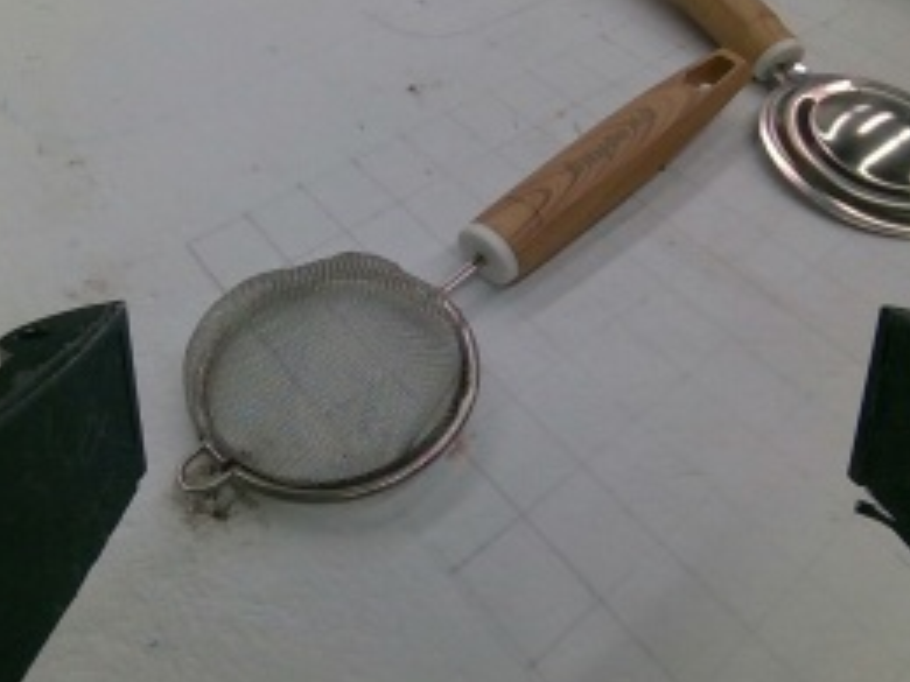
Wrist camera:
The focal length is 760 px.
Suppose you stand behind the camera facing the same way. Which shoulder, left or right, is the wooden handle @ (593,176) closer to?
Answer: right
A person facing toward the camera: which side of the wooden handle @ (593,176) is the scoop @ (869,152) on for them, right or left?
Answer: left
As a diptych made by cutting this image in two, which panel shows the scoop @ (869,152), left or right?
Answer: right
